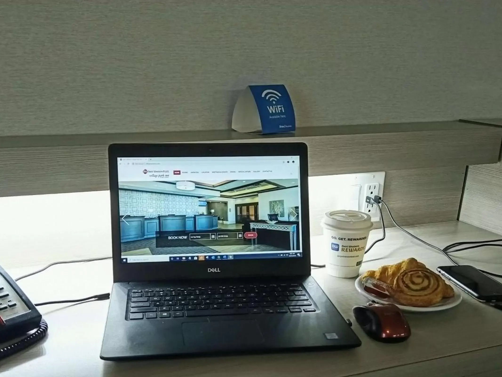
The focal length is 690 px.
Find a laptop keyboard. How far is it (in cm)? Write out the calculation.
Pixel: (217, 300)
Opposite edges: (127, 304), (312, 300)
Span in the image = √((312 - 127)² + (304 - 300)²) = 185 px
Actual span ≈ 27.0 cm
Distance from the camera = focal length · actual span / span in the image = 690 · 27.0 / 185 = 100.7 cm
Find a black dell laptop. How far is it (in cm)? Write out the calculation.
Pixel: (215, 252)
Opposite edges: (113, 144), (306, 350)
Span in the image = √((306 - 113)² + (350 - 144)²) = 282 px
Actual span ≈ 43.0 cm
Distance from the camera = focal length · actual span / span in the image = 690 · 43.0 / 282 = 105.2 cm
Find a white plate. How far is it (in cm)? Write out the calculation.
Pixel: (408, 307)
Opposite edges: (354, 287), (460, 302)
Span in the image = √((460 - 354)² + (302 - 287)²) = 107 px
Actual span ≈ 15.7 cm
Distance from the camera = focal length · actual span / span in the image = 690 · 15.7 / 107 = 101.2 cm
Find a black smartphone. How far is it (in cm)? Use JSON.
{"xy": [477, 283], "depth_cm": 107.9}
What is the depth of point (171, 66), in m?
1.15
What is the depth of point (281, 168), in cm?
107.3
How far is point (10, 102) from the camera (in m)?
1.09
